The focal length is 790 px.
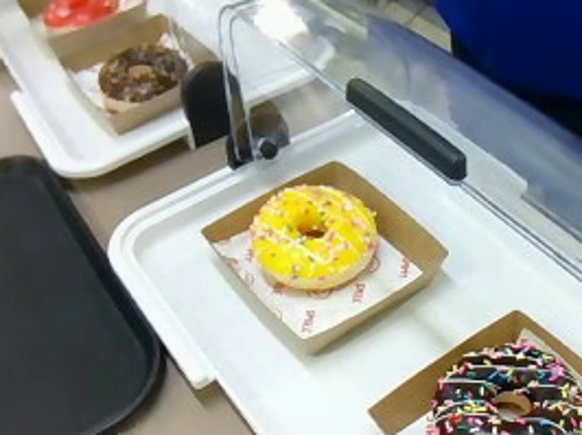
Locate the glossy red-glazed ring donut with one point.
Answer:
(82, 5)

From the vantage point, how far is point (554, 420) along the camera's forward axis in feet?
1.452

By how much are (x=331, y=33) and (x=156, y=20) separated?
0.384 metres

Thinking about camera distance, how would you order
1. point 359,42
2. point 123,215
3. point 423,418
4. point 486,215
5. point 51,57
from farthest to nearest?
point 51,57
point 123,215
point 486,215
point 359,42
point 423,418

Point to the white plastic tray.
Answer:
[292,409]

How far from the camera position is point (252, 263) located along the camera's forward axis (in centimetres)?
60.5

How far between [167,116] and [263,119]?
0.444 ft

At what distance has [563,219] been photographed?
37.2 cm

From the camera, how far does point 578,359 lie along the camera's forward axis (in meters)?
0.479

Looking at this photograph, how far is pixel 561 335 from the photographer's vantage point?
52.7cm

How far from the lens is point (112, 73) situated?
78.7 centimetres

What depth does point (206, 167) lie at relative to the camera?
0.716 meters

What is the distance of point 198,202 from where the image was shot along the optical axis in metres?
0.648

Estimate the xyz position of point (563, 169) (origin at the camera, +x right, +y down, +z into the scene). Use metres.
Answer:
(0.146, -0.026, 0.408)

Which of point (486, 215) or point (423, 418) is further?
point (486, 215)

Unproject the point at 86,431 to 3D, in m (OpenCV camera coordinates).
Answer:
(-0.142, 0.145, 0.518)

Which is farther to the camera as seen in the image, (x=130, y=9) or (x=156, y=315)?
(x=130, y=9)

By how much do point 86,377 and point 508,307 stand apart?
1.016 feet

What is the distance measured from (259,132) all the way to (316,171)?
0.058 metres
